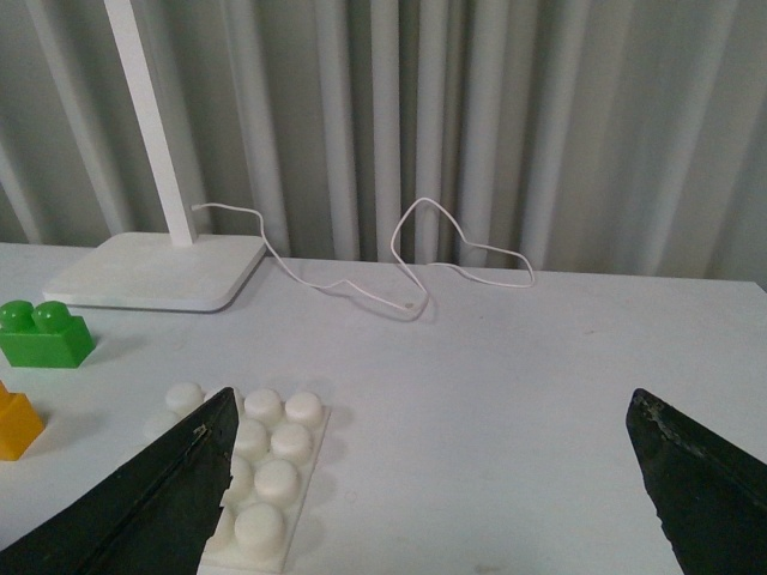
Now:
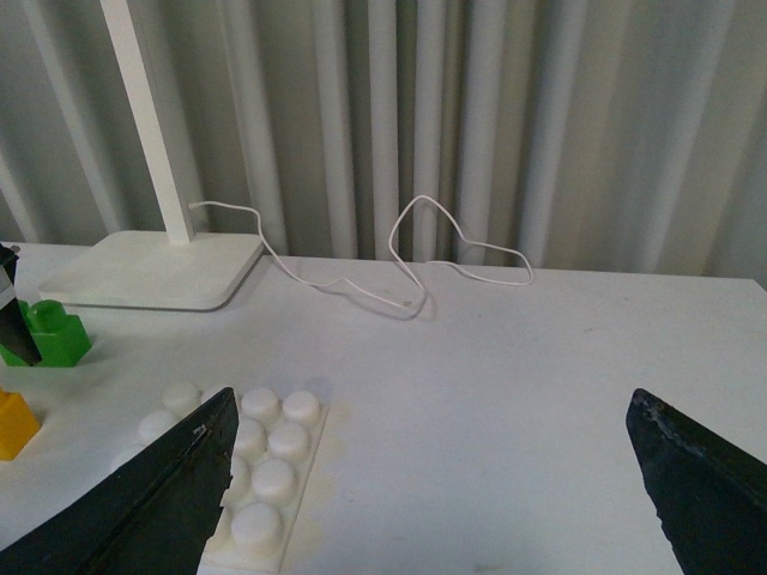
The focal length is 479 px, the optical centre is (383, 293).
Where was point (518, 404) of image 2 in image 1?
[519, 406]
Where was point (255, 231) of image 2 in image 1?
[258, 233]
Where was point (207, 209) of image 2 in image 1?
[210, 210]
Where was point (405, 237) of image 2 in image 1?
[407, 239]
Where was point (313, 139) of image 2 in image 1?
[315, 141]
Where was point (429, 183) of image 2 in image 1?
[431, 186]
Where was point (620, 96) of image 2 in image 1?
[621, 99]
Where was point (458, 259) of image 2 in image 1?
[460, 261]
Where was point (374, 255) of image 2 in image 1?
[376, 257]
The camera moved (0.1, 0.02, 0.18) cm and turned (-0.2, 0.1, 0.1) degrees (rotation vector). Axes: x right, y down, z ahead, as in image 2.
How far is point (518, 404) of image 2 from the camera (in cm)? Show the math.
Same point in image 1: (519, 406)
Lens distortion: small
With the camera's turn undone = (519, 406) rotated by (0.2, -0.1, -0.1) degrees = (518, 404)
Disparity in x = 518 - 518 = 0 px, too small to triangulate
Depth by eye ~ 37.9 cm
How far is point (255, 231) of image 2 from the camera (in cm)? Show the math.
Same point in image 1: (258, 233)
Lens distortion: small
With the camera's turn undone = (258, 233) rotated by (0.2, -0.1, -0.1) degrees = (257, 231)
Disparity in x = 257 - 255 = 2 px, too small to triangulate
Depth by eye ~ 64.4 cm
